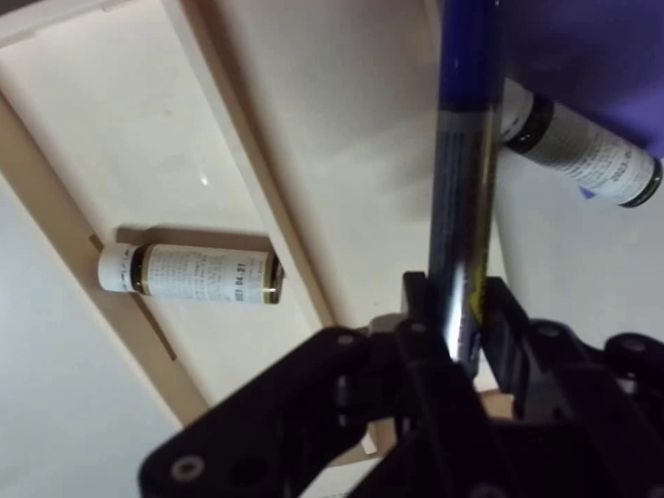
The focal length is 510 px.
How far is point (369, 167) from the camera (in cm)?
21.9
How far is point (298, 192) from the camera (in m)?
0.224
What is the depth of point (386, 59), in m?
0.196
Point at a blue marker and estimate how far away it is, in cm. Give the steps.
Pixel: (470, 78)
Endpoints: (433, 185), (493, 188)
Apparent span = sqrt((493 - 433)^2 + (188 - 185)^2) = 60 px
Actual span ≈ 1.7 cm
Depth = focal length * actual span / apparent span = 510 * 1.7 / 60 = 14.4 cm
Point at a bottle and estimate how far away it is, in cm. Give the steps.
Pixel: (160, 270)
Endpoints: (98, 266), (282, 280)
Apparent span = sqrt((282 - 98)^2 + (280 - 266)^2) = 185 px
Actual span ≈ 7.9 cm
Depth = focal length * actual span / apparent span = 510 * 7.9 / 185 = 21.8 cm
